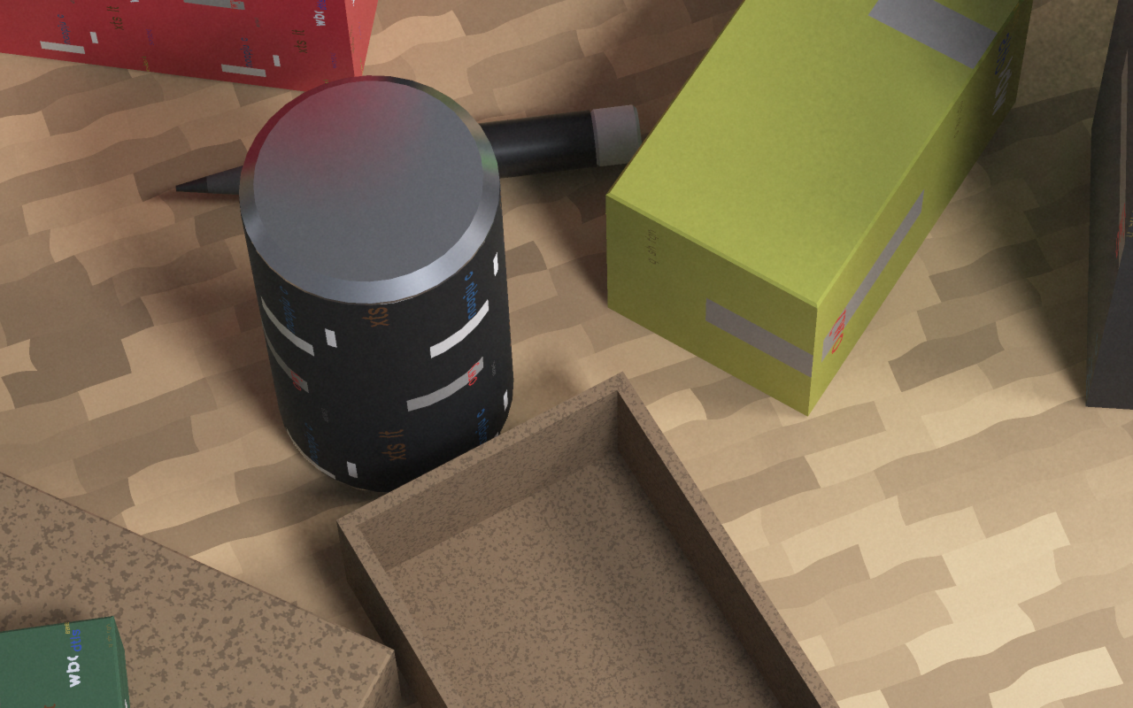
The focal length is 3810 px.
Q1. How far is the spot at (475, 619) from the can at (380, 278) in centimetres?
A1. 12.8 centimetres

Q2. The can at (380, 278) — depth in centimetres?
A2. 94.6 centimetres

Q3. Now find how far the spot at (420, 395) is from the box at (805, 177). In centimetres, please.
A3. 12.0 centimetres

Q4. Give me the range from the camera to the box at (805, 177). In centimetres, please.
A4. 101.9 centimetres

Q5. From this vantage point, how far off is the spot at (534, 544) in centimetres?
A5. 104.3 centimetres

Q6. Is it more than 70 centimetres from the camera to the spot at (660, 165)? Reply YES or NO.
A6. YES

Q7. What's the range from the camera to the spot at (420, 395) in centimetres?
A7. 99.8 centimetres

